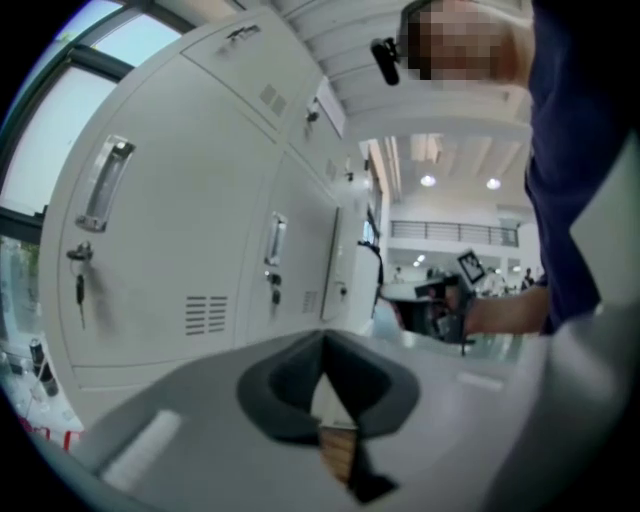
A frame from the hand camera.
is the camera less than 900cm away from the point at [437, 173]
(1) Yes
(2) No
1
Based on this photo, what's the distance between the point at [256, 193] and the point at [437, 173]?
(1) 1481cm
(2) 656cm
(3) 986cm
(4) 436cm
2
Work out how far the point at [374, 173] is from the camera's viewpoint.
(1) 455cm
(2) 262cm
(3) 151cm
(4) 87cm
1
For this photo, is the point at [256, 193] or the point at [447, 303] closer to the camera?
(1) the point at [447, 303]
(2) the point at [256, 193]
1
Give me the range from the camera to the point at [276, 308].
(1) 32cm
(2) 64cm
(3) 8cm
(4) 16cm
1
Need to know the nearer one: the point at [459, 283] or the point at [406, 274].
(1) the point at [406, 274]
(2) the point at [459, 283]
2
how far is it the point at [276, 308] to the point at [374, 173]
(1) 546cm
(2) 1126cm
1
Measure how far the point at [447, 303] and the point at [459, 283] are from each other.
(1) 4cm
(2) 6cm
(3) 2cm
1
